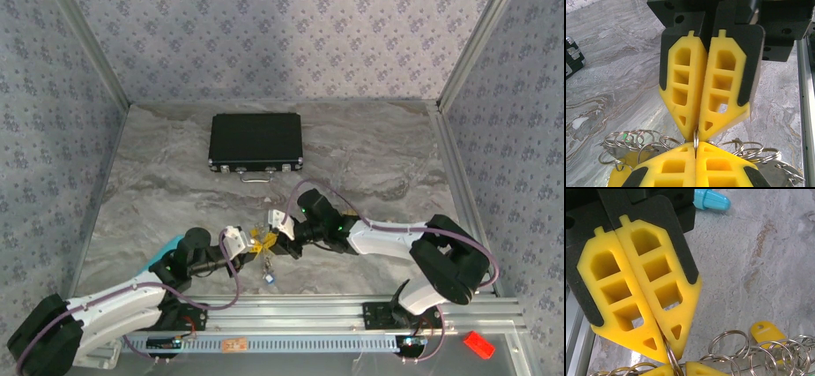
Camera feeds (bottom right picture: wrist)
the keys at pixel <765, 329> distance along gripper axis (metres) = 0.080
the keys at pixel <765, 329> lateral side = right
